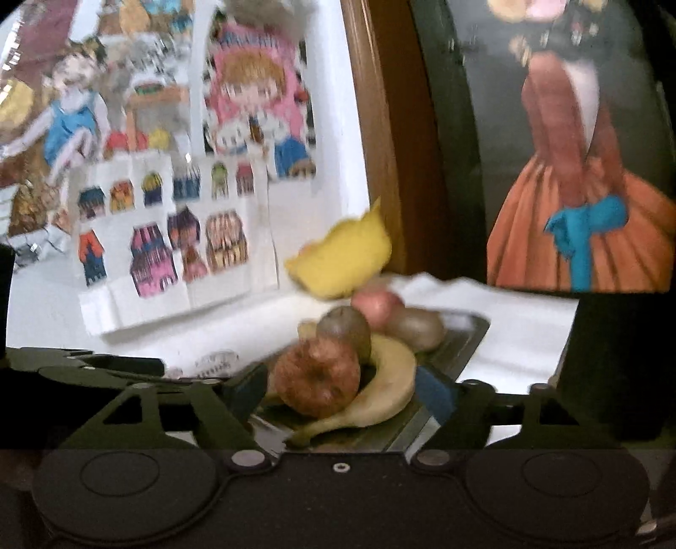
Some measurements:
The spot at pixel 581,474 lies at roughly 4.0 cm from the camera.
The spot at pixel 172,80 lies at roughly 39.1 cm from the camera.
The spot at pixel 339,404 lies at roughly 22.0 cm from the camera.
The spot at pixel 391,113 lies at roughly 59.2 cm from the camera.
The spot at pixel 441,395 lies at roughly 10.5 cm from the camera.
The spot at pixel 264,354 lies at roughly 37.9 cm from the camera.
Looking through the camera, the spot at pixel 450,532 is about 3.6 cm away.
